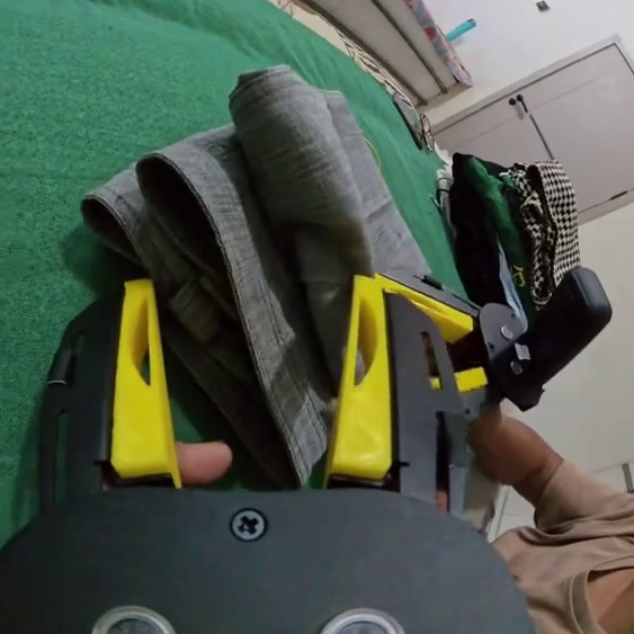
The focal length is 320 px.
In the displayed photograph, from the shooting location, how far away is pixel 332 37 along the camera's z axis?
0.762m

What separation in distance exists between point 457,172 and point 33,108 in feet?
3.739

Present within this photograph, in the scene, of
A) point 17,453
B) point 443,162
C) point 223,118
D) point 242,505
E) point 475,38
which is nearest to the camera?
point 242,505

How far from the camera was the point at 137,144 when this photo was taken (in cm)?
20.6

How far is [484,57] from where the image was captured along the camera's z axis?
2.281 meters

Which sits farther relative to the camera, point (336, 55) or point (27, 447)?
point (336, 55)

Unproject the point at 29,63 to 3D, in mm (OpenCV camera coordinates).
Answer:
(-226, -205, 130)

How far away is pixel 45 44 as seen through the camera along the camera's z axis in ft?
0.458

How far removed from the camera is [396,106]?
37.50 inches

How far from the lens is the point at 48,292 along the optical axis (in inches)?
5.62

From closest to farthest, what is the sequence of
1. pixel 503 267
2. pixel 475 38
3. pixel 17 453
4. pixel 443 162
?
pixel 17 453
pixel 503 267
pixel 443 162
pixel 475 38

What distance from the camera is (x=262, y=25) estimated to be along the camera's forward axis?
412 mm

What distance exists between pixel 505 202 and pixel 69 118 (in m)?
1.048

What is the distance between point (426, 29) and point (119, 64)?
240.8 centimetres

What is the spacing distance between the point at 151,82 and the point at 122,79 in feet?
0.109

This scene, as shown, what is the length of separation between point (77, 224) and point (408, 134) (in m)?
1.099

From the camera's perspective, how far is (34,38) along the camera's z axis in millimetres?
130

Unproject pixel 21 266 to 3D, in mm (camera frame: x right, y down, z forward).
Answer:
(-171, -26, 131)

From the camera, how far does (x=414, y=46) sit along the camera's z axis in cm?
177.3

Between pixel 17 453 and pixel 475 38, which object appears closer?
pixel 17 453

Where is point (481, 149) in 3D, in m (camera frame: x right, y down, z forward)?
(1.672, -1.553, 2.643)

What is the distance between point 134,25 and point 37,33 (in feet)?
0.419

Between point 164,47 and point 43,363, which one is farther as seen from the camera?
point 164,47
